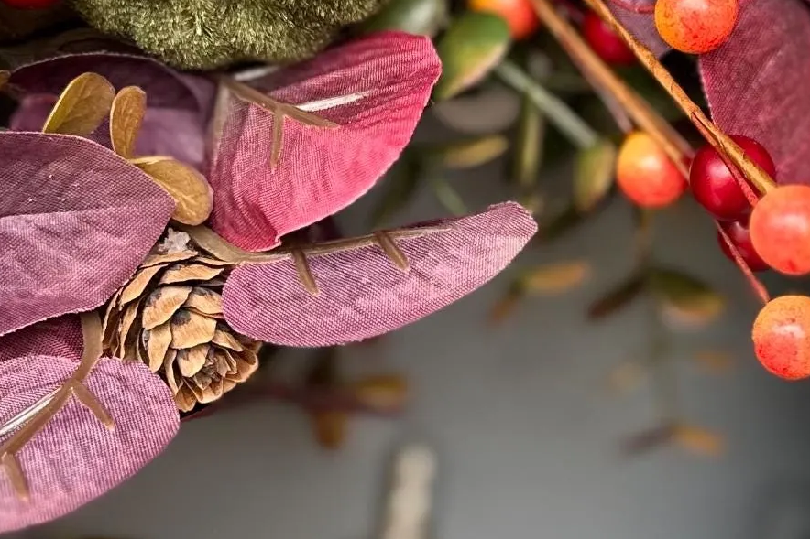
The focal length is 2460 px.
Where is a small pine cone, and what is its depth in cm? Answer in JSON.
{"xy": [180, 325], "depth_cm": 42.3}
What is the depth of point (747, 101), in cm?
45.9
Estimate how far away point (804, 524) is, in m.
0.711
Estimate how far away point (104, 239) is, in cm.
41.1
